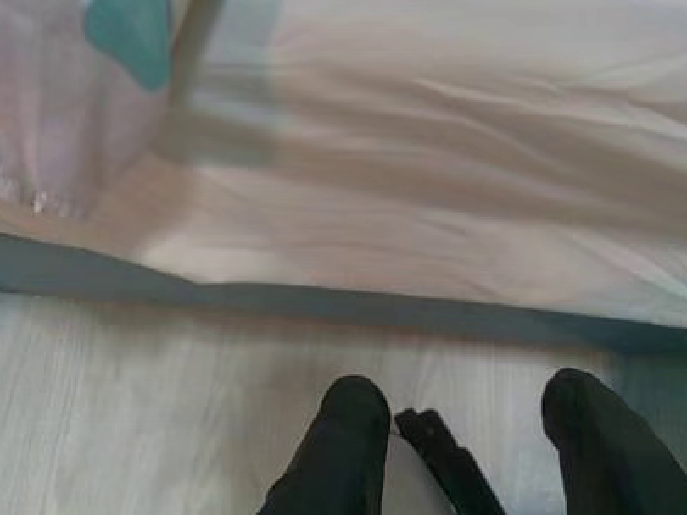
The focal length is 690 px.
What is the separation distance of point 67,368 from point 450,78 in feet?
1.667

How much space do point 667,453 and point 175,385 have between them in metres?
0.573

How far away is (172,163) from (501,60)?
0.165 meters

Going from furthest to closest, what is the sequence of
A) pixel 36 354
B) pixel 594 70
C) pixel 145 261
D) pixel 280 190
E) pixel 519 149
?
pixel 36 354 → pixel 145 261 → pixel 280 190 → pixel 519 149 → pixel 594 70

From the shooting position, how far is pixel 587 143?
255 mm

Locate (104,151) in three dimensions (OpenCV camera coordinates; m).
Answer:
(-0.078, -0.034, 0.237)

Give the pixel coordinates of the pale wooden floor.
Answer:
(55, 451)

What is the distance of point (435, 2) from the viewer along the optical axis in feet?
0.715

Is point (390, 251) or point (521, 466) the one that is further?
point (521, 466)

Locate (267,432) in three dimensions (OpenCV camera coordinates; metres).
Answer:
(-0.064, 0.149, 0.585)

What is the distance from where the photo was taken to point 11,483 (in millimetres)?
607

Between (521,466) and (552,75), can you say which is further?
(521,466)

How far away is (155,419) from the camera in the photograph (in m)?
0.605

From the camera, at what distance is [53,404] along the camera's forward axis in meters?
0.624

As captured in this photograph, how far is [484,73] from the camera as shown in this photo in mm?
236

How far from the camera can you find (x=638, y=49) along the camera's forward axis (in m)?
0.212

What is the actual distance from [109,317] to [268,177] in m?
0.375

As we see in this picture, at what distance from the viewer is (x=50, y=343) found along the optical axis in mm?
644
